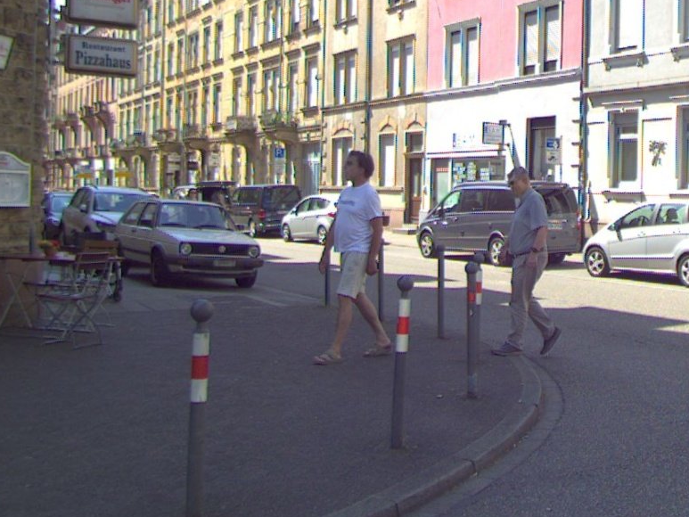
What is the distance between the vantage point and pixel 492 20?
92.4 ft

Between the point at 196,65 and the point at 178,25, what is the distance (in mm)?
4895

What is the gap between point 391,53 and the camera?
34651mm

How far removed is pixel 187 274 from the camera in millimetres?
16149

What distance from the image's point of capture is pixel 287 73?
44.3m

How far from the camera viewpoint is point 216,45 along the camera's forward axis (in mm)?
53660

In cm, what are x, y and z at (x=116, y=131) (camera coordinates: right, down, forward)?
(-1786, -1002, 7559)

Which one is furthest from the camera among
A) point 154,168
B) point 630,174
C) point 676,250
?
point 154,168

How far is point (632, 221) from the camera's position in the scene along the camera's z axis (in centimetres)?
1639

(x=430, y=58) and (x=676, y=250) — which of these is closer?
(x=676, y=250)

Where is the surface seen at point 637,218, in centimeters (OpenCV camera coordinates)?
(570, -71, 1646)

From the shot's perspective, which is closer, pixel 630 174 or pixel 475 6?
pixel 630 174

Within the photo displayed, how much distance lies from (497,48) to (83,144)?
179 ft

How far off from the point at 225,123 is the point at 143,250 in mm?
33590

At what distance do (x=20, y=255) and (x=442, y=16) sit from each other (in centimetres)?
2334

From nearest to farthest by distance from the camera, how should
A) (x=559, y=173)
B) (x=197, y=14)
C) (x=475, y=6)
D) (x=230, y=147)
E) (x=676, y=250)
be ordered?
(x=676, y=250) < (x=559, y=173) < (x=475, y=6) < (x=230, y=147) < (x=197, y=14)

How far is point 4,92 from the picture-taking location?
33.1 ft

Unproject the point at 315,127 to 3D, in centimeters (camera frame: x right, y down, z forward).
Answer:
(-124, -577, 4082)

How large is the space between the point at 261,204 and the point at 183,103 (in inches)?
1090

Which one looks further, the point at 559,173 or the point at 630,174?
the point at 559,173

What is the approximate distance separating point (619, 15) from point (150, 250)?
14389mm

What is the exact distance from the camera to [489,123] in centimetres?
2715

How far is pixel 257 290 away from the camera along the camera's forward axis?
44.0 ft
